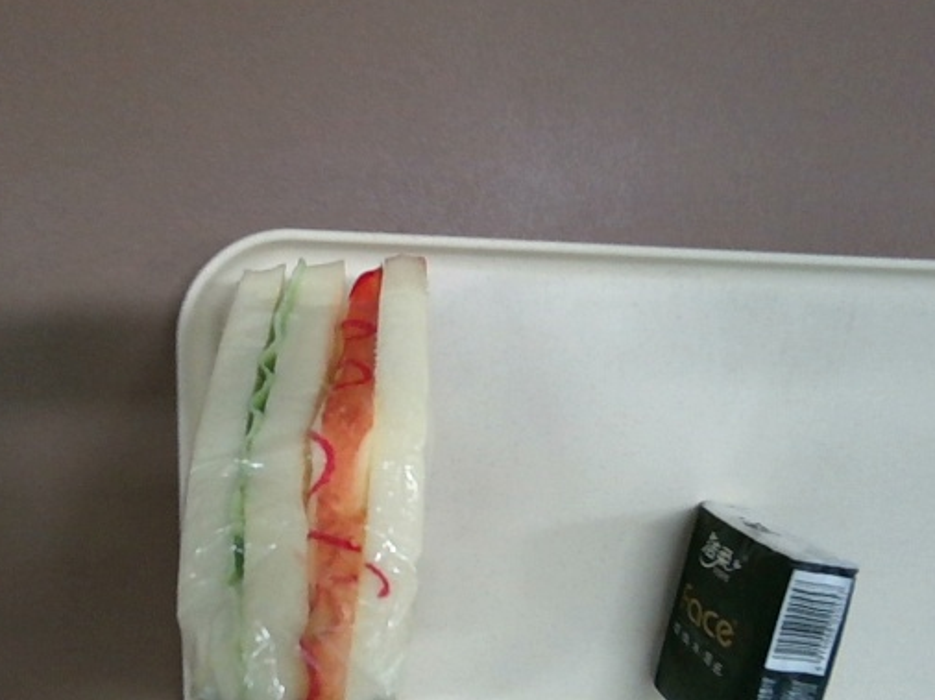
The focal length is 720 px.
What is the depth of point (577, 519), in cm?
25.5
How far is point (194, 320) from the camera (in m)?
0.222
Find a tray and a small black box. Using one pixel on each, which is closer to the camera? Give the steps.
Tray: pixel (619, 388), depth ≈ 25.0 cm
Small black box: pixel (760, 610), depth ≈ 22.2 cm
Depths: 22.2 < 25.0
Closer to the camera: small black box
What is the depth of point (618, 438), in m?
0.252
